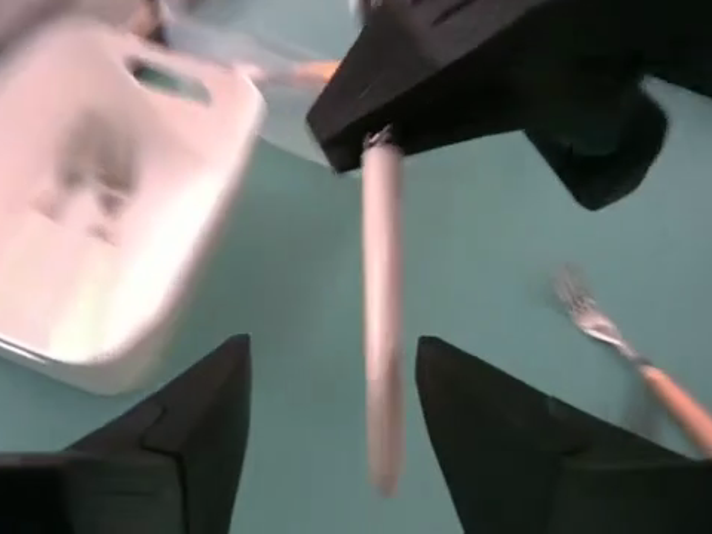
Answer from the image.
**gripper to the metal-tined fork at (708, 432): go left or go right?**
right

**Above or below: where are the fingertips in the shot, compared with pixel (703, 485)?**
above

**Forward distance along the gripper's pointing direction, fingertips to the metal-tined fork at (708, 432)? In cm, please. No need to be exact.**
15 centimeters

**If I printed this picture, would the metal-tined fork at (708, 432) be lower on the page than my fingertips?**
yes

